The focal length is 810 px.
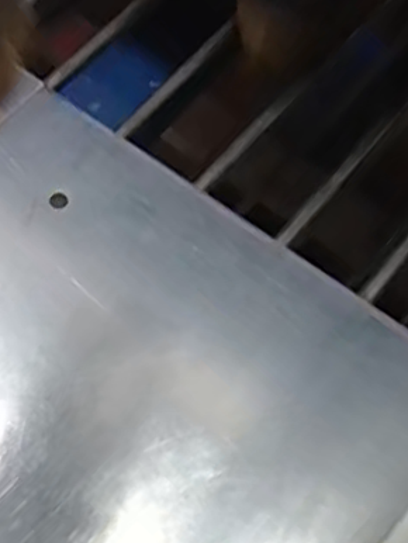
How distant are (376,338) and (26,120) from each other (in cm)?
24.3

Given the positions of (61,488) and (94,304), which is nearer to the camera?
(61,488)

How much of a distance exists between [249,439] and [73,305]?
0.393 ft

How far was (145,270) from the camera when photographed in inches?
18.02

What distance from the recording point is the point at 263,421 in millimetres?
422

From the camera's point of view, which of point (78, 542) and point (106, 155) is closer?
point (78, 542)

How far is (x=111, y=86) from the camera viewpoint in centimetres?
75.9

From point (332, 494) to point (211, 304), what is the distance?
12.0cm

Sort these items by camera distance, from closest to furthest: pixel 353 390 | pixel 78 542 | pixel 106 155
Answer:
1. pixel 78 542
2. pixel 353 390
3. pixel 106 155

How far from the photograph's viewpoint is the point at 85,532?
1.267ft

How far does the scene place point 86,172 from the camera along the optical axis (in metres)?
0.480

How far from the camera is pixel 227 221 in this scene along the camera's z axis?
1.554 ft

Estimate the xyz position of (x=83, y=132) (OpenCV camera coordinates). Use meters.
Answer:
(-0.073, -0.082, 0.490)

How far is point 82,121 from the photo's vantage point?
49.4 centimetres

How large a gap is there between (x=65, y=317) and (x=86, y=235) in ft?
0.166

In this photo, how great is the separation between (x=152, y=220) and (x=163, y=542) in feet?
0.597

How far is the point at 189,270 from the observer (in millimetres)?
460

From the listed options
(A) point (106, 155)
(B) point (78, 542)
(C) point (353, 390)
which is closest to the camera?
(B) point (78, 542)

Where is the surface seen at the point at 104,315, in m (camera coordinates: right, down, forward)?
(-0.055, 0.025, 0.444)

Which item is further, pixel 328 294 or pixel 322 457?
pixel 328 294

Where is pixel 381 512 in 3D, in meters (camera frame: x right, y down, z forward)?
(0.086, 0.118, 0.398)

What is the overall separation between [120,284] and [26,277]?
0.053 metres

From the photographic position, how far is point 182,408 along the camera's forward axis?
0.423 meters
